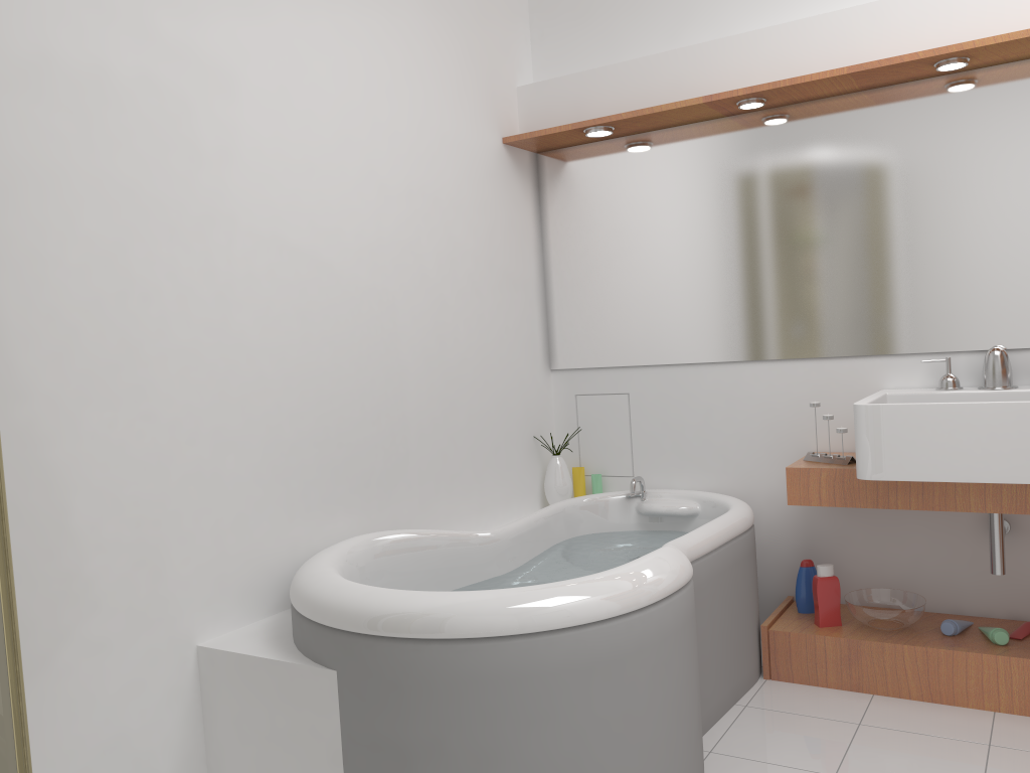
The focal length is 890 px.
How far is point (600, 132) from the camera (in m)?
3.280
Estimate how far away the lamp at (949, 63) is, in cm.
270.6
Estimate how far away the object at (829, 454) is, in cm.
291.9
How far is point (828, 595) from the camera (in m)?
2.916
